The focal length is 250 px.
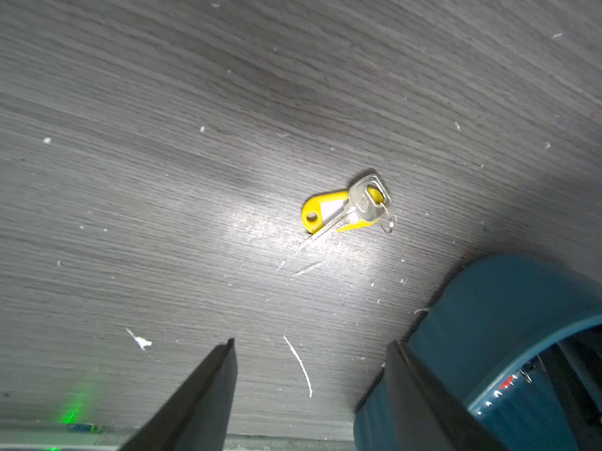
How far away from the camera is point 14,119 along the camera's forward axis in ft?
0.362

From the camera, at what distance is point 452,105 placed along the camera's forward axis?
12.8 cm

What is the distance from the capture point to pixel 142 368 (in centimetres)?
18.8

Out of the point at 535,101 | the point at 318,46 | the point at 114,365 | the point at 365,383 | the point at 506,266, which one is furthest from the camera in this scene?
the point at 365,383

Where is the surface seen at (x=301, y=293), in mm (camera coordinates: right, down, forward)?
(1, 43, 173)

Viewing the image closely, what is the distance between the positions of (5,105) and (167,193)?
69 mm

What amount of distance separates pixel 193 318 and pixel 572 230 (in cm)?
27.0

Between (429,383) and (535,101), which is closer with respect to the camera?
(429,383)

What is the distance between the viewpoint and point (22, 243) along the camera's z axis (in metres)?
0.136

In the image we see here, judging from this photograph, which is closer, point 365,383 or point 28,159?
point 28,159

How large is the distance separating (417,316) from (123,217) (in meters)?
0.207

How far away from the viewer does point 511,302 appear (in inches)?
5.34

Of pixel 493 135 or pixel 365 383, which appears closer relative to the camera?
pixel 493 135

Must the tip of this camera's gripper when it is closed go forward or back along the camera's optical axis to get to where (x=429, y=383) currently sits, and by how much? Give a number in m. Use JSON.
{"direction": "back", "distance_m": 0.025}

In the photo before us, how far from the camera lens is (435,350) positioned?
167mm

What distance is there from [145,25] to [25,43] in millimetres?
47

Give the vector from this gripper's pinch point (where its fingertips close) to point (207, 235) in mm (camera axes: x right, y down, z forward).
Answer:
(-55, -43, 49)

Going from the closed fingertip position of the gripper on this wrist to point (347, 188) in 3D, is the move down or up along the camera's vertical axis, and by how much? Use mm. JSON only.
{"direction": "up", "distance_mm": 68}

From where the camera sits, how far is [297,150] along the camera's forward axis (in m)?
0.129

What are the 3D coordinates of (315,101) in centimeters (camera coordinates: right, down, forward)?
(0.7, -5.6, 12.0)

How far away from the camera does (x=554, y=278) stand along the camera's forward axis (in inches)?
5.27

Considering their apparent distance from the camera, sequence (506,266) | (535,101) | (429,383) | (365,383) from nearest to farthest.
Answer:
(429,383)
(535,101)
(506,266)
(365,383)

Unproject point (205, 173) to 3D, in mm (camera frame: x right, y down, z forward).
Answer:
(-49, -25, 129)

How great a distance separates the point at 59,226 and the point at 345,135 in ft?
0.511

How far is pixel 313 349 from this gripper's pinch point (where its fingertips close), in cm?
11.2

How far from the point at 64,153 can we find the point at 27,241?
0.055m

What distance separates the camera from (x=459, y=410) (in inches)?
2.49
